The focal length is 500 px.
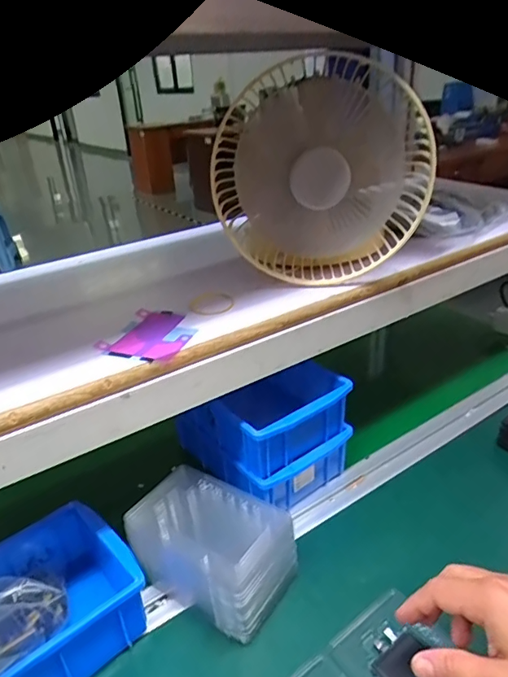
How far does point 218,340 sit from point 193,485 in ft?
0.534

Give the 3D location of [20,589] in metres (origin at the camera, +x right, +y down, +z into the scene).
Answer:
(-0.195, 0.210, 0.419)

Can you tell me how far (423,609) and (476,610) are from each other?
0.152 ft

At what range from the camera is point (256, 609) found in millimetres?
410

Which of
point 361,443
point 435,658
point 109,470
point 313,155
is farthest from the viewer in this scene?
point 361,443

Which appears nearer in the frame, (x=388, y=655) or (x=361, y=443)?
(x=388, y=655)

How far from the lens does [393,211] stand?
487 mm

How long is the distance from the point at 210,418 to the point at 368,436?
0.678 meters

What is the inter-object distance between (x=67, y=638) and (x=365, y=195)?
0.469 metres

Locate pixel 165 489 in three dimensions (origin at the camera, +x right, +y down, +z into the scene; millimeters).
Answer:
(-85, 146, 483)

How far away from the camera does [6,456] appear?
1.121 ft

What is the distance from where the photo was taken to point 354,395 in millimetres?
1126

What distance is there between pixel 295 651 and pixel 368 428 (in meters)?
0.765

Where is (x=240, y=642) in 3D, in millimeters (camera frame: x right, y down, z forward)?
(-11, 250, 411)

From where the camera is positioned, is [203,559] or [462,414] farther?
[462,414]

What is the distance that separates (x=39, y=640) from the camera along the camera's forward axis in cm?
39.7

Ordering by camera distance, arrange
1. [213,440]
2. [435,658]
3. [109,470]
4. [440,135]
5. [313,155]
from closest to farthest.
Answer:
1. [435,658]
2. [313,155]
3. [213,440]
4. [109,470]
5. [440,135]

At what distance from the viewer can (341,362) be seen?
112.0cm

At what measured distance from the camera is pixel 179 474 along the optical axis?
0.493 m

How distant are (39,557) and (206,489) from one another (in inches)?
6.74

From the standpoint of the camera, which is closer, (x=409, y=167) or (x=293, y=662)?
(x=293, y=662)

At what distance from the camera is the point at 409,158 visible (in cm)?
47.2

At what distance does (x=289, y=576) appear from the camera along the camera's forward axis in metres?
0.446
